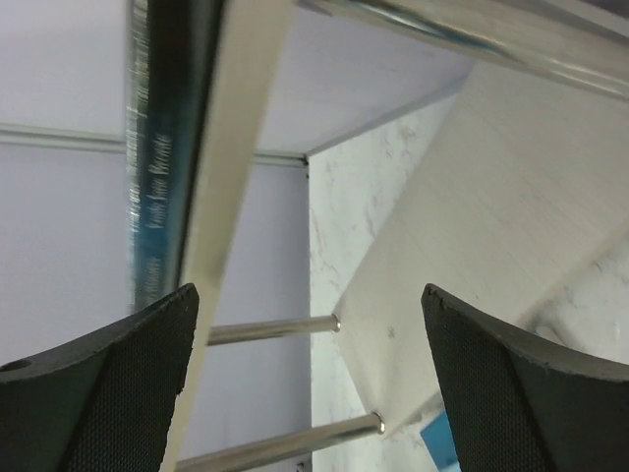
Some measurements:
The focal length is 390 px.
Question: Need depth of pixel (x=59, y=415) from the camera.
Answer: 0.068 m.

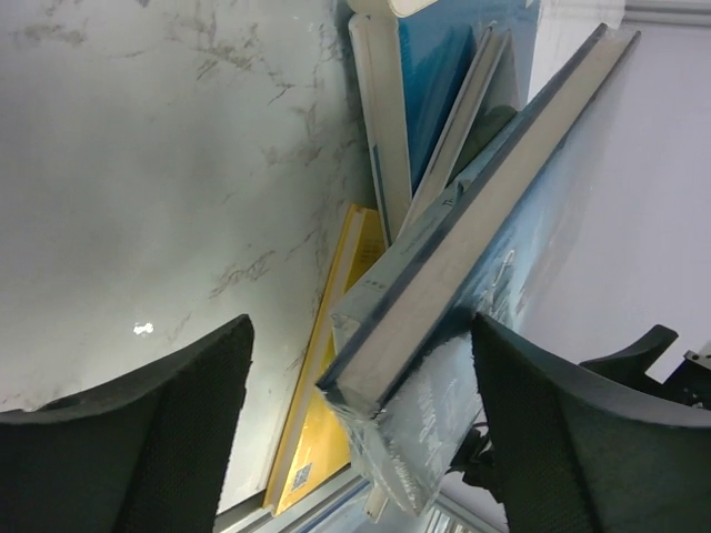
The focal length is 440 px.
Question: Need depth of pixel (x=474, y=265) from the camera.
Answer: 0.133 m.

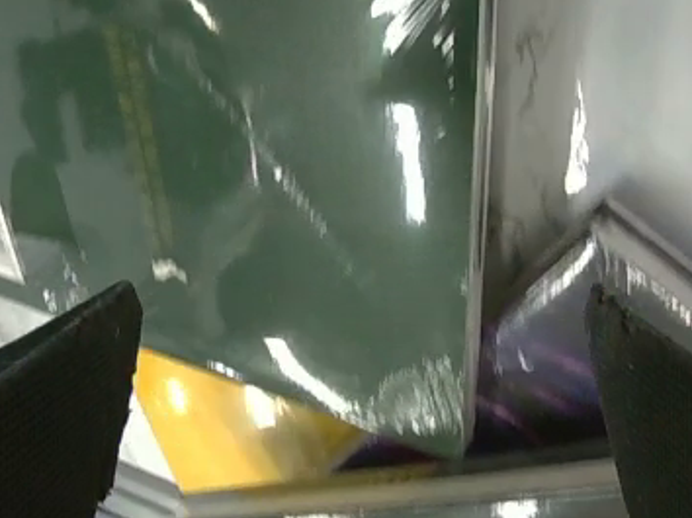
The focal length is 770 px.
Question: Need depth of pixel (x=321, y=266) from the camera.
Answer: 0.209 m.

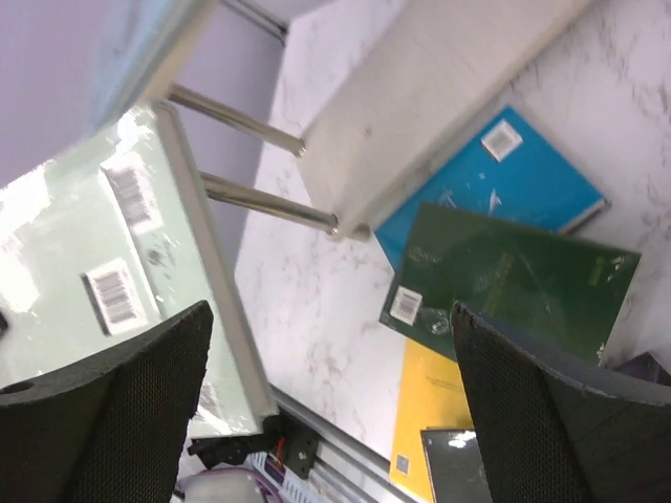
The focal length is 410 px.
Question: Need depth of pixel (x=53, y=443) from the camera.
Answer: 0.066 m.

